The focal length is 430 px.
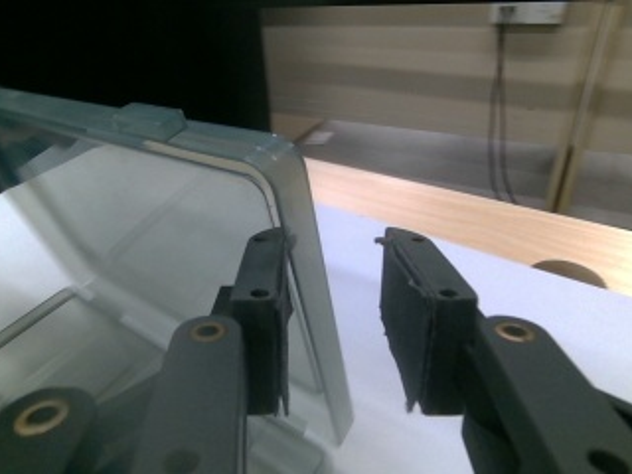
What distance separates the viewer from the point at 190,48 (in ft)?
3.41

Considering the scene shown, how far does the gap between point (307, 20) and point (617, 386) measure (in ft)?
4.80

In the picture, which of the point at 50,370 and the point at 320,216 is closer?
the point at 50,370

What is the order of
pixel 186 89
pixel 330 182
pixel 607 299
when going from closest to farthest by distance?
pixel 607 299 → pixel 330 182 → pixel 186 89

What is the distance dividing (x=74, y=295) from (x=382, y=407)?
0.631ft

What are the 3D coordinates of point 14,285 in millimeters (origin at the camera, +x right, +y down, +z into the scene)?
(-245, 39, 337)

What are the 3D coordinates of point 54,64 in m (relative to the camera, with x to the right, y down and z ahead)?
(-0.515, -0.340, 0.818)

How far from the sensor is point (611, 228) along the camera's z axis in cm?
35.0

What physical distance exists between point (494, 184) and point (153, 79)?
113.0 centimetres

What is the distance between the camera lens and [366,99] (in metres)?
1.50

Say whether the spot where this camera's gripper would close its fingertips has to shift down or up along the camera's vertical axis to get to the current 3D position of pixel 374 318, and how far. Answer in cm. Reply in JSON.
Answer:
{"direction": "down", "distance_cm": 4.5}

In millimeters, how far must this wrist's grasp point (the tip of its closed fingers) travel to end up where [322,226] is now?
241

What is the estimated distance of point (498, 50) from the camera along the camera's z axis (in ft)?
3.98

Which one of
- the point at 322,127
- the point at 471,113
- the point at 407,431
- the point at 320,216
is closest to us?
the point at 407,431

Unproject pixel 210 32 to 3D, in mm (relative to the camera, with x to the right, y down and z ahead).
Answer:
(-268, -518, 1072)

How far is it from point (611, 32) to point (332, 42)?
773 mm

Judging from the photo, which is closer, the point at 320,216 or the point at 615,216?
the point at 320,216

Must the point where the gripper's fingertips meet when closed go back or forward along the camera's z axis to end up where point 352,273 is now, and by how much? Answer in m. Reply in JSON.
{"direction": "forward", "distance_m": 0.192}

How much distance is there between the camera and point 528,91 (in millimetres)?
1245

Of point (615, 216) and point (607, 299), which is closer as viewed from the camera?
point (607, 299)

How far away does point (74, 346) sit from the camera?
22.4 cm

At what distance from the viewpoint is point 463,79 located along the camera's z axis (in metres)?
1.30

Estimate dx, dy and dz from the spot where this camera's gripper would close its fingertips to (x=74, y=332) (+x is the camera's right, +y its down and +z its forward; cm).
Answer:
(-13.9, 4.7, 12.1)

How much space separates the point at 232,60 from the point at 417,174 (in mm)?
789

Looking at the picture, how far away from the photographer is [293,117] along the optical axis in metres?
1.69

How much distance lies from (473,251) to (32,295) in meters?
0.33

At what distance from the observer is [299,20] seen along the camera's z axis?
4.744 ft
